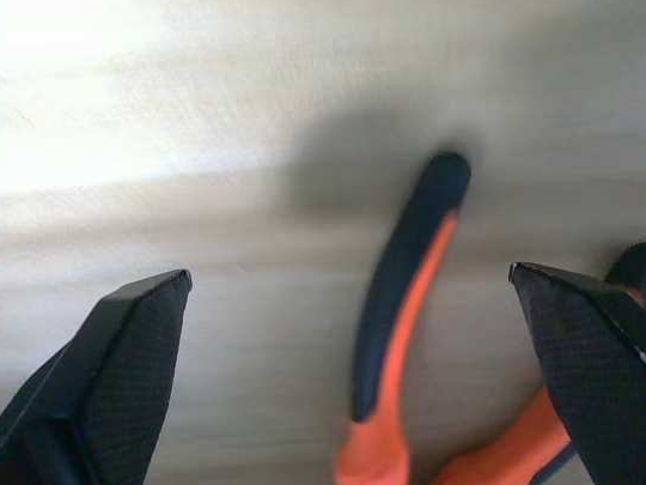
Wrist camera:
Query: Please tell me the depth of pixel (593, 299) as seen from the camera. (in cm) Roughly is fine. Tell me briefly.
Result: The camera sees pixel (593, 299) at a depth of 8 cm.
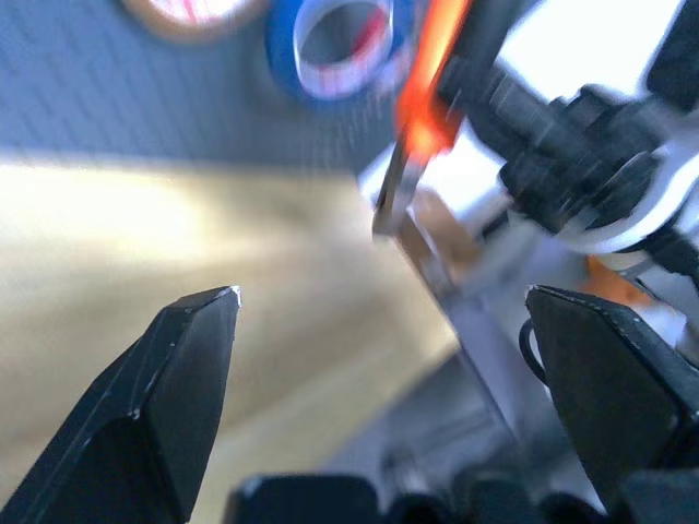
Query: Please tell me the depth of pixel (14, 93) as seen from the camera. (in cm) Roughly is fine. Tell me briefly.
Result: The camera sees pixel (14, 93) at a depth of 26 cm.
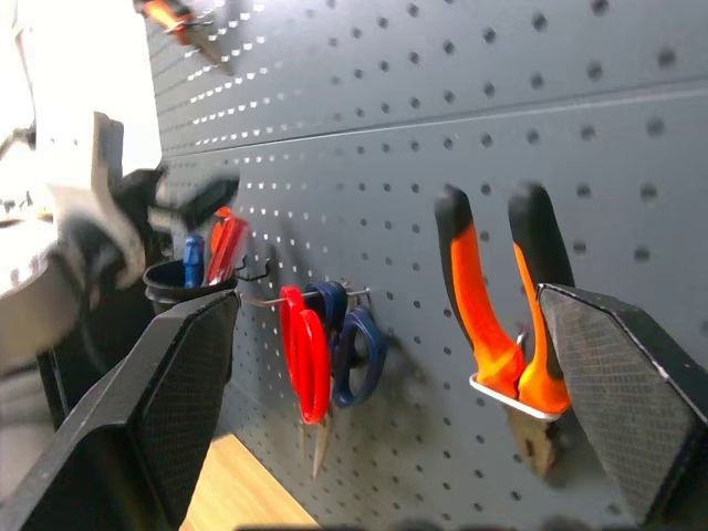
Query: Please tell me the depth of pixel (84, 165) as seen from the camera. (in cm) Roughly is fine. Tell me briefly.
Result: The camera sees pixel (84, 165) at a depth of 25 cm.
